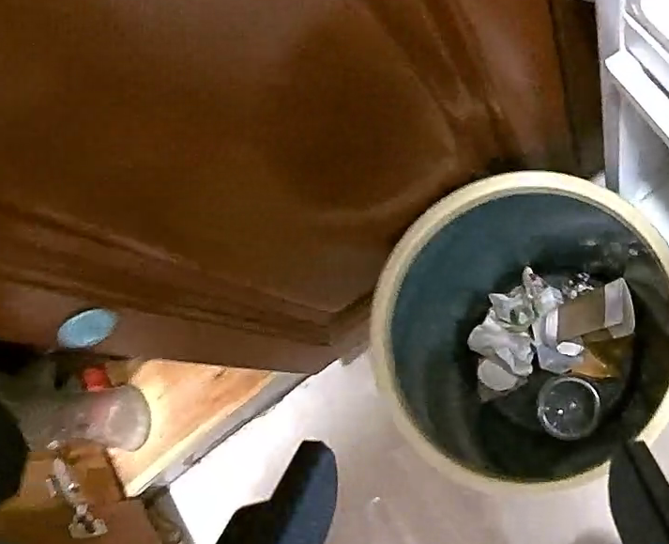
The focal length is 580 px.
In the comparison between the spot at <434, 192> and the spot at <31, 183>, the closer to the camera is the spot at <31, 183>.
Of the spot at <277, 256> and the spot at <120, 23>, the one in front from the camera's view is the spot at <120, 23>.
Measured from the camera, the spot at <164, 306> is 0.360 meters away.
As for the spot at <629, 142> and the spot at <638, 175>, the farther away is the spot at <638, 175>.
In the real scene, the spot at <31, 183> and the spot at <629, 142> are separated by 0.358 meters, point to point.
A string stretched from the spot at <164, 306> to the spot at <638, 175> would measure 0.373 meters.
